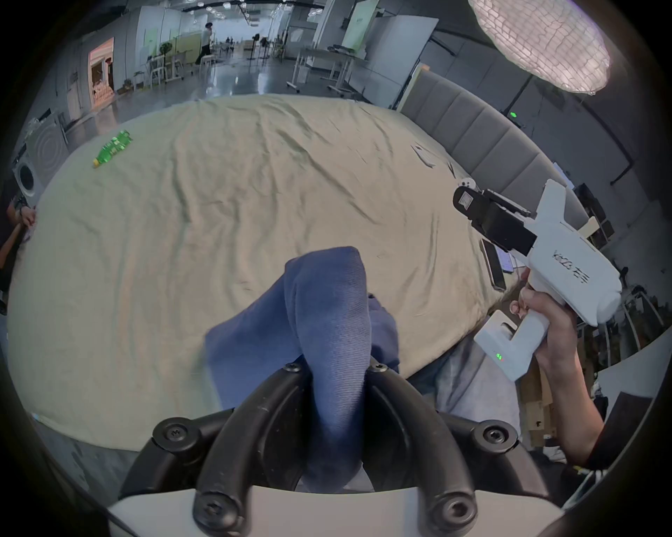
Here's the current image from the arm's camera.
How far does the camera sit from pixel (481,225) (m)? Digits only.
0.196
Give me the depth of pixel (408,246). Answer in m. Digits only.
0.386
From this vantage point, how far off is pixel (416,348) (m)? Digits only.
0.286
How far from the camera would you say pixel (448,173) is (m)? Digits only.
0.666
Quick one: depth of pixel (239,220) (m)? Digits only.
0.301
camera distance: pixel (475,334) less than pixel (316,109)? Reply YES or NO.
YES
